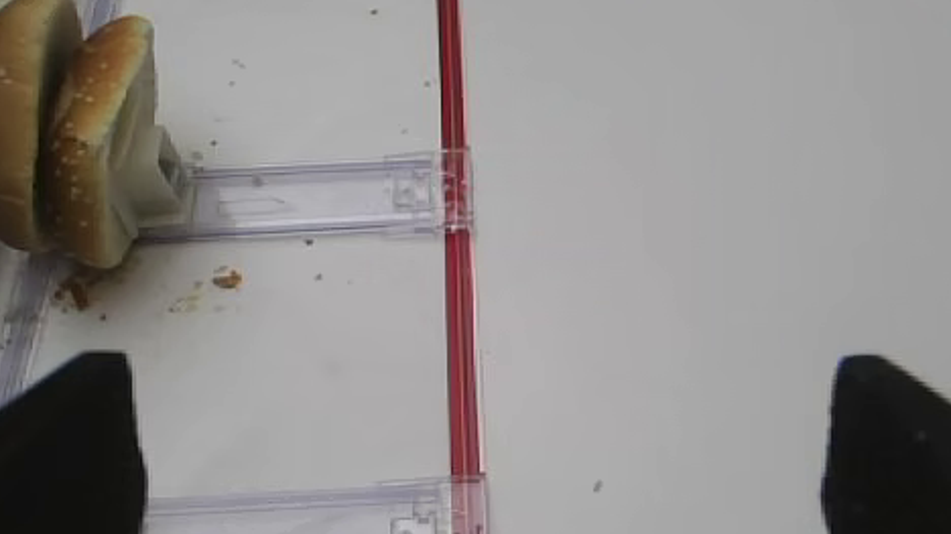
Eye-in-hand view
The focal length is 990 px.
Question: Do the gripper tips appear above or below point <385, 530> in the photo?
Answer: Above

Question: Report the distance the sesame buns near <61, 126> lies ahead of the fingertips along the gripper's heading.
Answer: Around 20.8 cm

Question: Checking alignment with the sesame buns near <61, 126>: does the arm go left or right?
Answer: Left

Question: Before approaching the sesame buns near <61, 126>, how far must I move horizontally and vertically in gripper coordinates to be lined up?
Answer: Left by 13.7 cm; down by 3.7 cm

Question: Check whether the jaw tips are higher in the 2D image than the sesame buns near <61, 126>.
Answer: No

